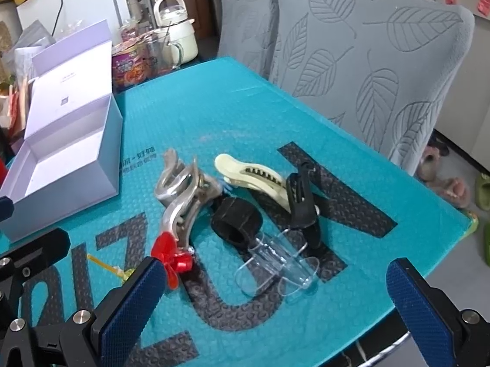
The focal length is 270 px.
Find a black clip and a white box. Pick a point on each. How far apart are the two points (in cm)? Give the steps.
Black clip: at (302, 208), depth ≈ 22.1 cm
White box: at (80, 172), depth ≈ 25.7 cm
Offset across the image ≈ 25.7 cm
Depth offset = 25.7 - 22.1 = 3.6 cm
Distance = √(offset across the image² + depth offset²) = √(25.7² + 3.6²) = 26.0 cm
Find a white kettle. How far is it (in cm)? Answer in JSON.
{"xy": [174, 23], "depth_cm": 55.5}
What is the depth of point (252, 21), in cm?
76.4
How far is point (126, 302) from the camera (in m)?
0.073
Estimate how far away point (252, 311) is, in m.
0.190
